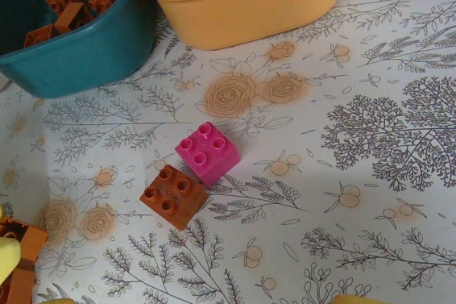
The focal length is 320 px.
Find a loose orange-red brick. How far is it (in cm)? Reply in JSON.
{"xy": [174, 193], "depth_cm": 20.6}
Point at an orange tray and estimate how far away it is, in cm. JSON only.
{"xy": [238, 20], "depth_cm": 23.9}
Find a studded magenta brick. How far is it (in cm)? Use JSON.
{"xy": [208, 151], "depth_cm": 21.1}
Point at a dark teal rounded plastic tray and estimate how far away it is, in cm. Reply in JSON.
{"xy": [77, 60], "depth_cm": 25.8}
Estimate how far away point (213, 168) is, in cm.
20.9
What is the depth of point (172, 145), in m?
0.247
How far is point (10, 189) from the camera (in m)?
0.280
